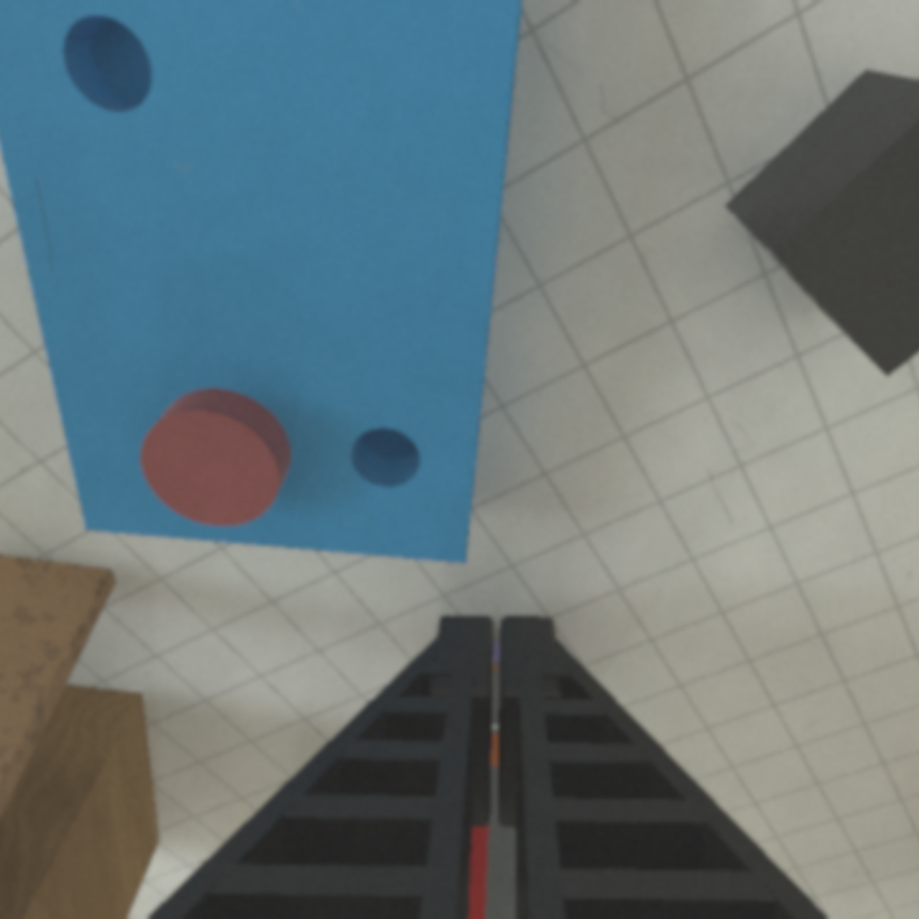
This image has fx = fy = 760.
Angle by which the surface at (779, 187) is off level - 90 degrees
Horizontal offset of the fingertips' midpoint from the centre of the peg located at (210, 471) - 5 centimeters
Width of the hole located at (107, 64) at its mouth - 1 centimeter
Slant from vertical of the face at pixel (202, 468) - 90 degrees
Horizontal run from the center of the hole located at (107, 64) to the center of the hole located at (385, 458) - 7 centimeters
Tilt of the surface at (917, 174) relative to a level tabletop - 0 degrees
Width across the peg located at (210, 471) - 2 centimeters
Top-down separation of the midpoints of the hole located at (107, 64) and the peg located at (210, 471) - 6 centimeters
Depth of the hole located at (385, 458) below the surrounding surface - 1 centimeter
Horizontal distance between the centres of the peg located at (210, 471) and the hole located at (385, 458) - 3 centimeters
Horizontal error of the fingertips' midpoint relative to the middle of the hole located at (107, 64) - 9 centimeters
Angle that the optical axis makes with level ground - 59 degrees
